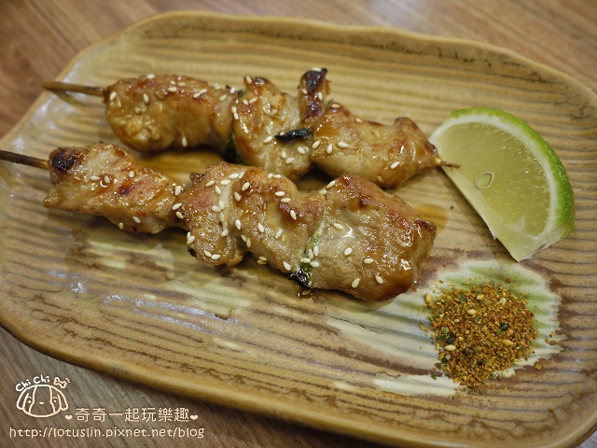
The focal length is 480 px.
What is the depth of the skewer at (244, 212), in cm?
18.2
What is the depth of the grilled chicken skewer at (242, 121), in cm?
20.4
